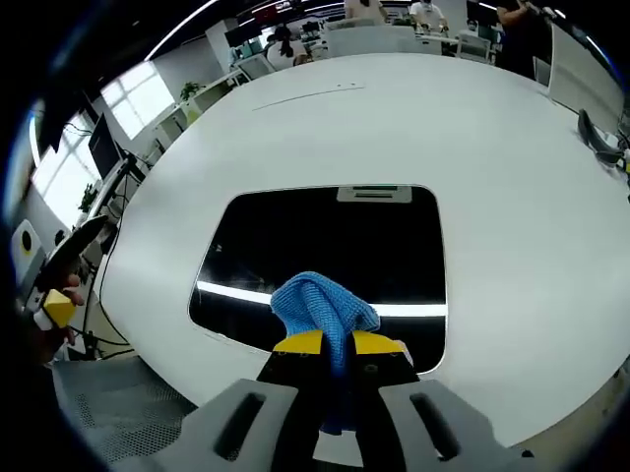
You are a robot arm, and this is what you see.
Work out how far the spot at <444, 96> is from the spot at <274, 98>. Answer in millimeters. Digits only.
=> 415
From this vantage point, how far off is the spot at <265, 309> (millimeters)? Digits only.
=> 154
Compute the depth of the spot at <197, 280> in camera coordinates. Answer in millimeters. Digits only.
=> 187
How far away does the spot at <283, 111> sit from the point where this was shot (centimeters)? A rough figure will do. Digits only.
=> 37
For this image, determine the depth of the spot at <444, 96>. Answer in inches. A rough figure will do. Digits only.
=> 11
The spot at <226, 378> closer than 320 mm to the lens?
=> yep
